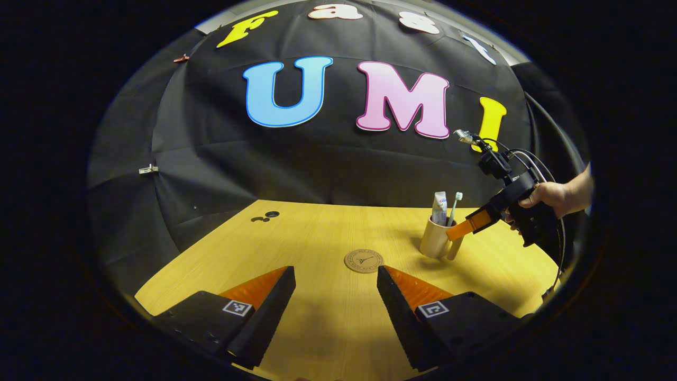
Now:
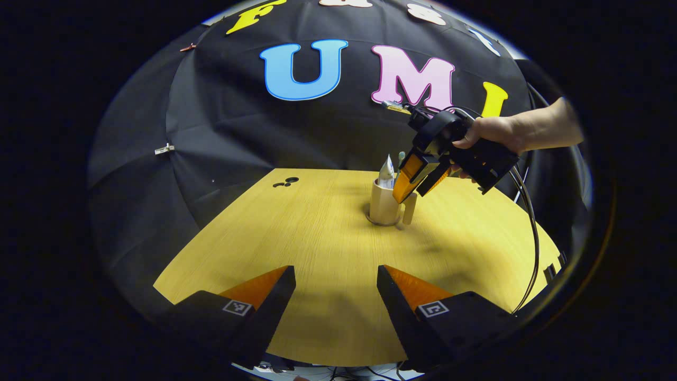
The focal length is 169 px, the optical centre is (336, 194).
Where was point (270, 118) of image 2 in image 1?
[251, 146]
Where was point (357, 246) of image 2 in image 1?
[328, 298]
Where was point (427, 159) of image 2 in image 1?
moved
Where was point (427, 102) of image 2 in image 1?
[419, 127]
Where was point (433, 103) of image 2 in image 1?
[426, 127]
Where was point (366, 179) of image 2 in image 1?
[353, 214]
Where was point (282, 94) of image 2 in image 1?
[262, 120]
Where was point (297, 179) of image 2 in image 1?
[278, 213]
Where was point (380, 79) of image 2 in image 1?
[366, 101]
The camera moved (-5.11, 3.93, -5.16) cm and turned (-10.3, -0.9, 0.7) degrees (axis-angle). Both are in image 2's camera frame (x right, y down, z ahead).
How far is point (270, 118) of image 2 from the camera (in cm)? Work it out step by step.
Match in image 1: (251, 146)
Lens distortion: too large to triangulate
Depth ≈ 54.9 cm
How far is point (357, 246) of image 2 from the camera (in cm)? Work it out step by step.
Match in image 1: (328, 298)
Lens distortion: too large to triangulate
Depth ≈ 33.0 cm
